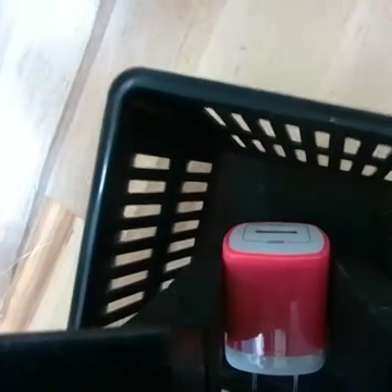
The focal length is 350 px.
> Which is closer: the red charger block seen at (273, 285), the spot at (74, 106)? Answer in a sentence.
From the camera's viewpoint, the closer of the red charger block seen at (273, 285) and the spot at (74, 106) is the red charger block seen at (273, 285).
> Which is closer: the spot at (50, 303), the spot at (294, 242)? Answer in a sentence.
Between the spot at (50, 303) and the spot at (294, 242), the one that comes first in depth is the spot at (294, 242).
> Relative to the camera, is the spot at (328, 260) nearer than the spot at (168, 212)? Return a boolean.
true
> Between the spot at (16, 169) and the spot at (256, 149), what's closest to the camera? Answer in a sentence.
Of the spot at (16, 169) and the spot at (256, 149), the camera is closer to the spot at (256, 149).
